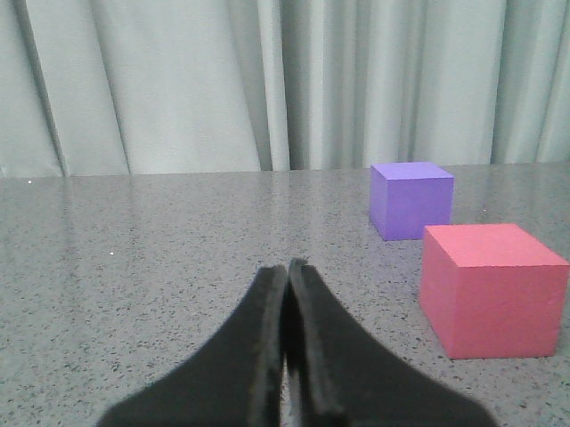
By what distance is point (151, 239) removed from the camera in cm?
42.6

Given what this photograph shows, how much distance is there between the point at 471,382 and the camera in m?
0.23

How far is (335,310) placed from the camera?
9.1cm

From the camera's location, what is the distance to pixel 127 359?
257 mm

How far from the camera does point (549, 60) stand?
627mm

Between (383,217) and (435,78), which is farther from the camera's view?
(435,78)

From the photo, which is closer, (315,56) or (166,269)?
(166,269)

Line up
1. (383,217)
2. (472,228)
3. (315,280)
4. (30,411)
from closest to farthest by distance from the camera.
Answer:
(315,280) → (30,411) → (472,228) → (383,217)

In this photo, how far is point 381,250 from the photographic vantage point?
38.8 centimetres

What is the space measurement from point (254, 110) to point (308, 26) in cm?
14.3

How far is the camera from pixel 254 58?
637 mm

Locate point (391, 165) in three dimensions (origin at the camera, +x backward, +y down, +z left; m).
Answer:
(-0.440, -0.028, -0.106)

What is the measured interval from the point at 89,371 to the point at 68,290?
10.7 cm

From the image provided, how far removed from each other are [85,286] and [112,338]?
8.1cm

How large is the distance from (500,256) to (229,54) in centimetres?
47.6

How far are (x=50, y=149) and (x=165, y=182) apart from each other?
0.603ft

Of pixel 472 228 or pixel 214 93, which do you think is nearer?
pixel 472 228

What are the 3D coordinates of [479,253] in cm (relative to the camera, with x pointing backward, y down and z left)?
(-24.8, 3.4, -10.9)

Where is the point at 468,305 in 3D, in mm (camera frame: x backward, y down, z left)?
(-241, 61, -100)

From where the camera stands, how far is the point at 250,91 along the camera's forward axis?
0.65 meters

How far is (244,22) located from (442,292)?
49.0 cm

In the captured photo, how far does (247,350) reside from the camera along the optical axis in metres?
0.07

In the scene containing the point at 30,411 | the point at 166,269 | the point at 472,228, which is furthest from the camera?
the point at 166,269
